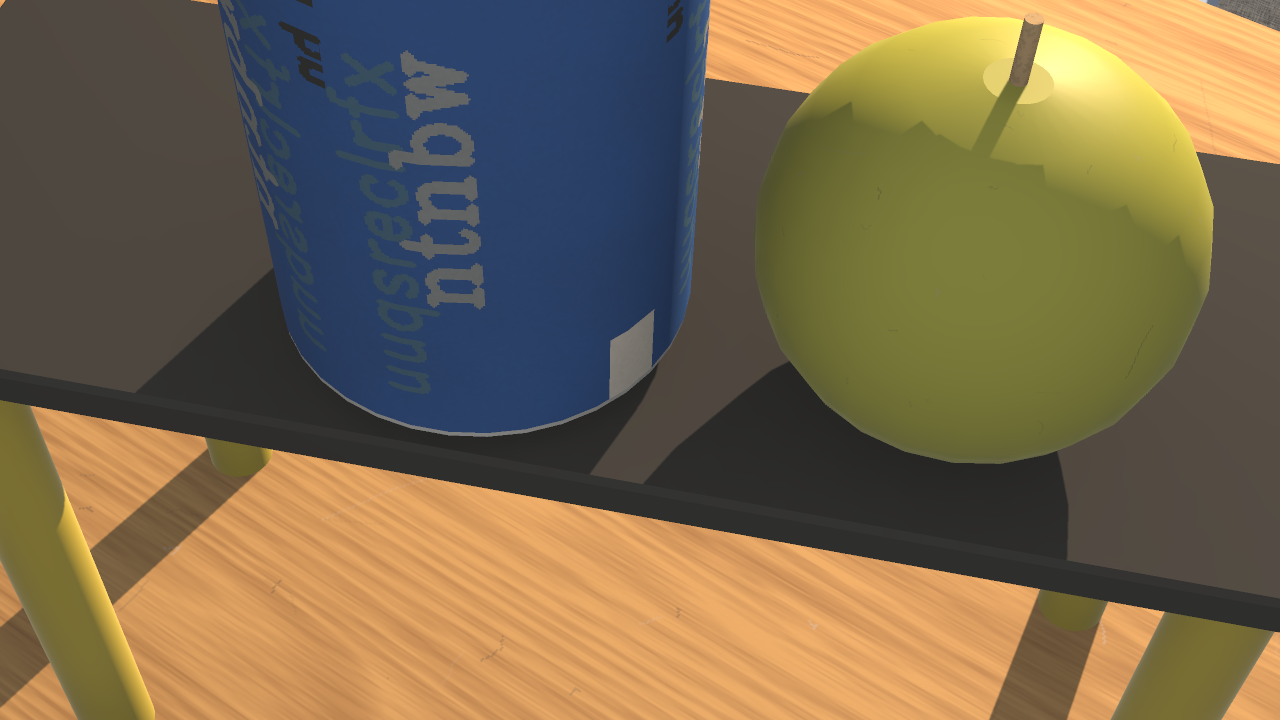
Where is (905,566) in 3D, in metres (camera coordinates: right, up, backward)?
(0.065, -0.050, -0.400)

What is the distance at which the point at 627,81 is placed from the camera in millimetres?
205

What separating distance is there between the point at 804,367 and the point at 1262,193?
10.9cm

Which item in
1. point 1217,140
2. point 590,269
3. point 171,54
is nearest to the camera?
point 590,269

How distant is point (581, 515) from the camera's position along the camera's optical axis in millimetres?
407

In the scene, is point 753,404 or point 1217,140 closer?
point 753,404

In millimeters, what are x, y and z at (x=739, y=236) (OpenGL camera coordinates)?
(17, 21, -280)

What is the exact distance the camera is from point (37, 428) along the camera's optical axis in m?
0.291

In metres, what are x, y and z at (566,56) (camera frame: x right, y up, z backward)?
(-0.009, 0.036, -0.195)

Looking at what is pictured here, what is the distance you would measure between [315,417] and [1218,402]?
141 millimetres

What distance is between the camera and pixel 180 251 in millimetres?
275

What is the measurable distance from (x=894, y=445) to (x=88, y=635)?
17.9 cm

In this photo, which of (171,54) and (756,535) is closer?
(756,535)

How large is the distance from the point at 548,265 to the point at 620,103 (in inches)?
1.03

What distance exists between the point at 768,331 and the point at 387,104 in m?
0.090

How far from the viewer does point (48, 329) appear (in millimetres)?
263

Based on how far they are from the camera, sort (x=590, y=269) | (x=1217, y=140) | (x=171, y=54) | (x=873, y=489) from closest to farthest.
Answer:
1. (x=590, y=269)
2. (x=873, y=489)
3. (x=171, y=54)
4. (x=1217, y=140)

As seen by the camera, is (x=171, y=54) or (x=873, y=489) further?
(x=171, y=54)

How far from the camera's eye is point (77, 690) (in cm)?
34.2

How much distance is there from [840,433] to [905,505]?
0.016 metres

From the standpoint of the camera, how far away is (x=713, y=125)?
11.76 inches

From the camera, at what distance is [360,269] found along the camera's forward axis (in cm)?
22.3

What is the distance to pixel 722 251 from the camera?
10.95 inches
